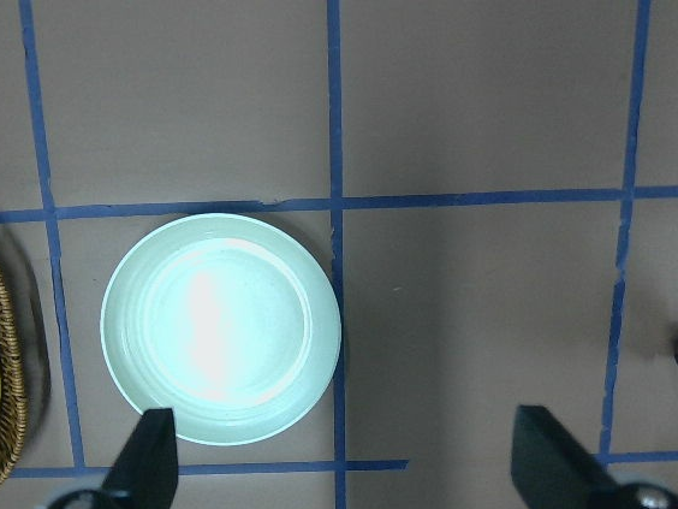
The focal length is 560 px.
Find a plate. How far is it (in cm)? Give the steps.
Position in the image: (222, 321)
Edges: (118, 264), (324, 391)
Apparent size = √((324 − 118)² + (391 − 264)²) = 242 px
Real size ≈ 20.0 cm
Distance from the camera = focal length × real size ÷ apparent size = 560 × 20.0 ÷ 242 = 46.3 cm
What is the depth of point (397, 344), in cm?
49.0
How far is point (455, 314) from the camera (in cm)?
48.4
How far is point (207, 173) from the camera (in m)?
0.461
